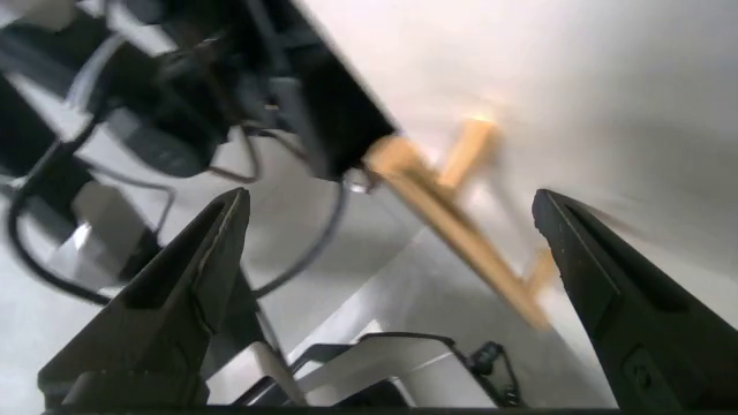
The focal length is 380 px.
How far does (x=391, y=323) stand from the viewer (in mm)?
893

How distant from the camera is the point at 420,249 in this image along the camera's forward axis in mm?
932

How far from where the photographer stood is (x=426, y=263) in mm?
906

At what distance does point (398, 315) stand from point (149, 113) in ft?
2.40

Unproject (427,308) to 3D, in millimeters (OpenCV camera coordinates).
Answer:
(137, 230, 850)

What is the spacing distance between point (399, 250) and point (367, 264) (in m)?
0.09

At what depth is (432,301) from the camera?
849 mm

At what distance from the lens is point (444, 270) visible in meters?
0.86

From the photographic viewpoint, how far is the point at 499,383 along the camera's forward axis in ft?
2.27

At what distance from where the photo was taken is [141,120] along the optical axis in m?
0.27

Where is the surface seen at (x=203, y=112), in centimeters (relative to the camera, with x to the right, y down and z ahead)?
(-12.2, -7.0, 28.3)

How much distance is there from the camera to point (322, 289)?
92.6cm

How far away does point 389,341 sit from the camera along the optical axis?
78.8 centimetres

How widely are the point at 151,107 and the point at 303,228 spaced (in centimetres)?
56.8

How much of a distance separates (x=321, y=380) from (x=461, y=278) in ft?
1.19

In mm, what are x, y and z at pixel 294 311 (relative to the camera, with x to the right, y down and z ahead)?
(-180, 266, 952)
